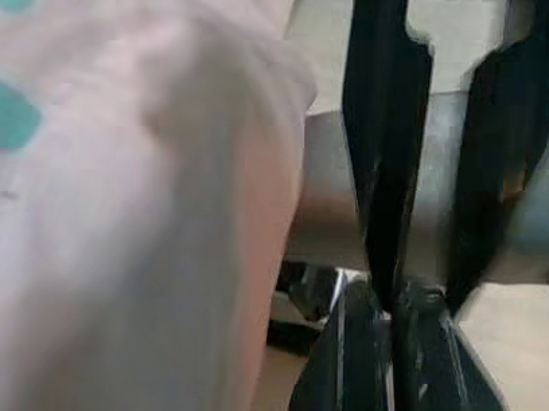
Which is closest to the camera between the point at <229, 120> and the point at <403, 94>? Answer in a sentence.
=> That would be the point at <403, 94>.
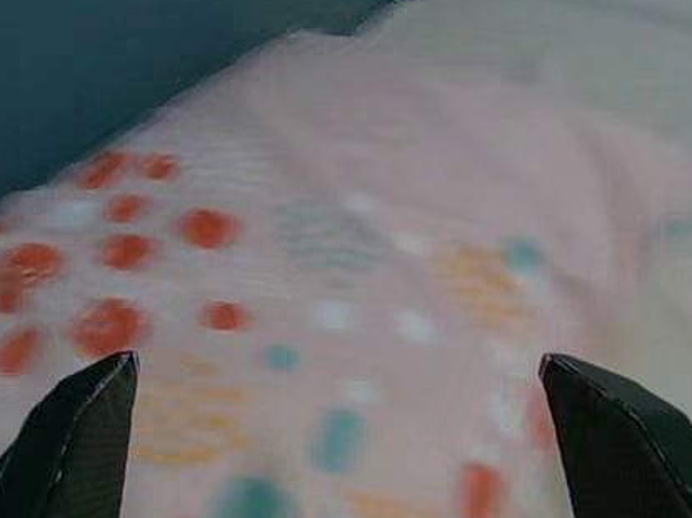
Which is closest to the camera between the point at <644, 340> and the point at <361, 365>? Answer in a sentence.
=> That would be the point at <361, 365>.
